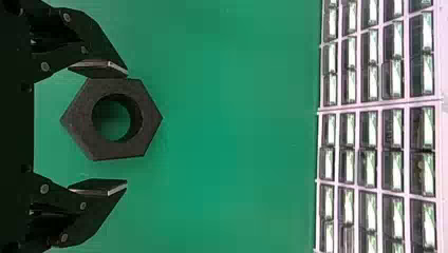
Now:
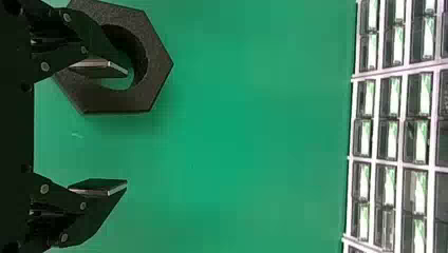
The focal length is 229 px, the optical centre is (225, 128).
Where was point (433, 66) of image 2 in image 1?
[377, 106]
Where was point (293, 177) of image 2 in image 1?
[265, 200]
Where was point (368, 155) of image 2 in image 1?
[331, 179]
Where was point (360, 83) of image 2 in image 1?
[324, 116]
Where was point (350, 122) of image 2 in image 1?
[316, 150]
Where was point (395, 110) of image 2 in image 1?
[351, 140]
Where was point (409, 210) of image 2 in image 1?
[364, 227]
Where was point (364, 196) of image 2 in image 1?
[328, 215]
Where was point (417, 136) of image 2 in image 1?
[367, 164]
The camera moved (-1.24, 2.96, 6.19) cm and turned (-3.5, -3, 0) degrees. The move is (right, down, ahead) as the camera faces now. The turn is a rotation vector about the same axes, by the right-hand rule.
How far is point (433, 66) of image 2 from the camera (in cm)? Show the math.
Match in image 1: (377, 106)
Lens distortion: small
Corrected for the turn = (377, 106) rotated by (3.5, 3, 0) degrees = (396, 91)
Parallax in x = 396 − 433 = -37 px
Pixels from centre = 396 − 225 = 171 px
Depth = (focal length × move right − pixels from centre × move ahead) ÷ parallax = (229 × (-1.24) − 171 × 6.19) ÷ (-37) = (-283.96 − 1058.49) ÷ (-37) = -1342.45 ÷ (-37) = 36.3 cm
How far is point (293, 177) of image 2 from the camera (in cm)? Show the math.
Match in image 1: (265, 200)
Lens distortion: small
Corrected for the turn = (265, 200) rotated by (3.5, 3, 0) degrees = (277, 186)
Parallax in x = 277 − 293 = -16 px
Pixels from centre = 277 − 225 = 52 px
Depth = (focal length × move right − pixels from centre × move ahead) ÷ parallax = (229 × (-1.24) − 52 × 6.19) ÷ (-16) = (-283.96 − 321.88) ÷ (-16) = -605.84 ÷ (-16) = 37.9 cm
